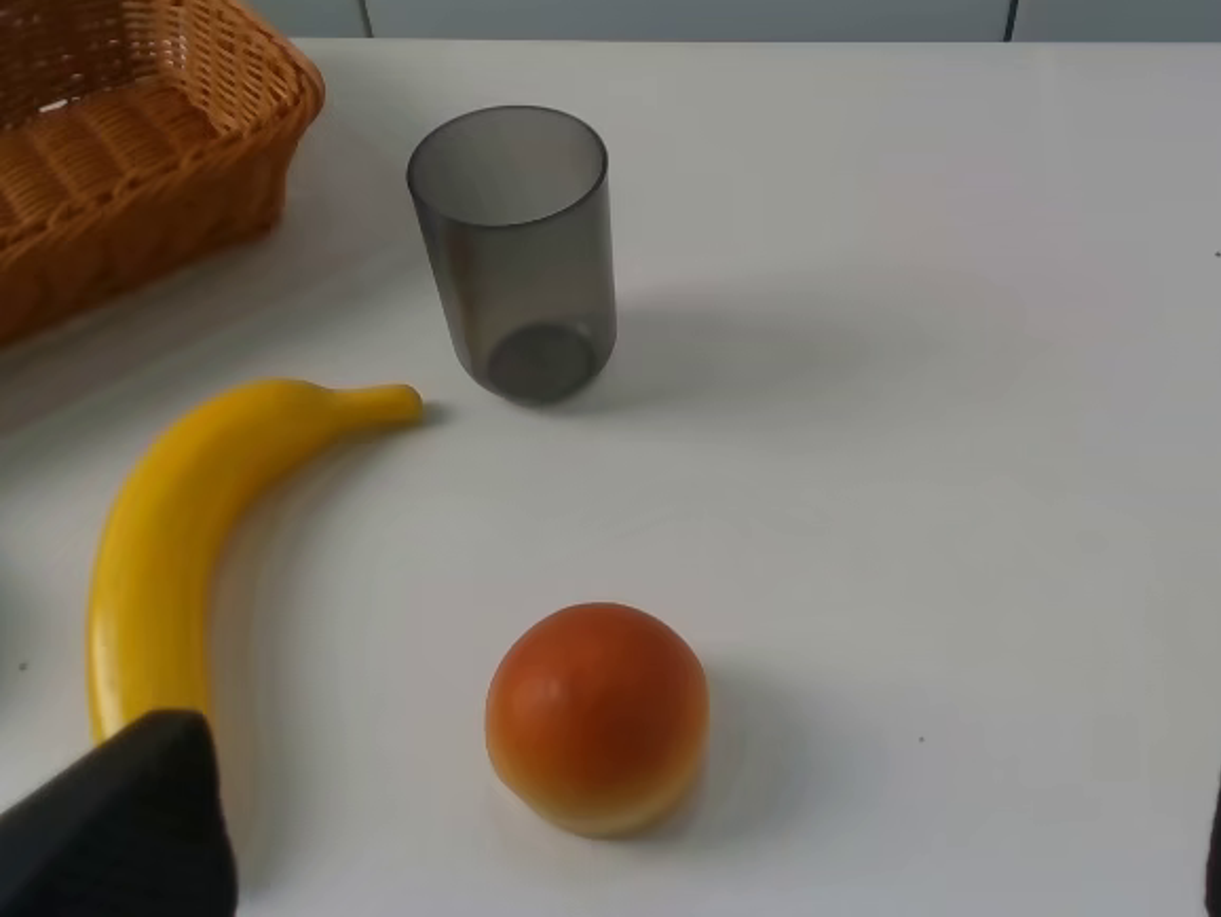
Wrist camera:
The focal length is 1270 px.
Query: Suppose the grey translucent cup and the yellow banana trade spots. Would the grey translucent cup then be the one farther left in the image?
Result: yes
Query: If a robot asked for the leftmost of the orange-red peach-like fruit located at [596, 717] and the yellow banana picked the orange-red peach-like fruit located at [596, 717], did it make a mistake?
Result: yes
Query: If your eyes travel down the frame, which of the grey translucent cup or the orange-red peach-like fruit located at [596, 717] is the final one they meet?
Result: the orange-red peach-like fruit
